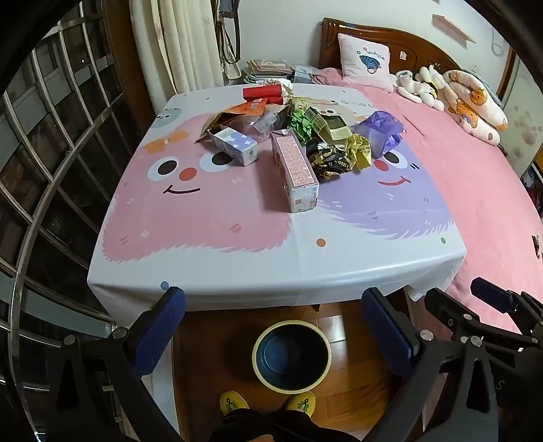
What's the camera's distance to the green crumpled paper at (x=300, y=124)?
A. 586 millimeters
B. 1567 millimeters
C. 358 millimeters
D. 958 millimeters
C. 358 millimeters
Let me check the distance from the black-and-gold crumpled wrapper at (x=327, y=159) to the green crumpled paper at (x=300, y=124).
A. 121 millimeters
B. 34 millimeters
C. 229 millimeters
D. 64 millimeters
A. 121 millimeters
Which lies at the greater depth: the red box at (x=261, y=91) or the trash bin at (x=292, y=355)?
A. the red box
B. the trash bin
B. the trash bin
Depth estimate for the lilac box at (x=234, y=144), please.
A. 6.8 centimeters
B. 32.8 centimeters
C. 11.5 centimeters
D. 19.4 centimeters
B. 32.8 centimeters
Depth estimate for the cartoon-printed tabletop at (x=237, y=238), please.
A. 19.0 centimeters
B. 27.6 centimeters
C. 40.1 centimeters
B. 27.6 centimeters
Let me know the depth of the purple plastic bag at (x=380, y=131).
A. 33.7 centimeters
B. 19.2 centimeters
A. 33.7 centimeters
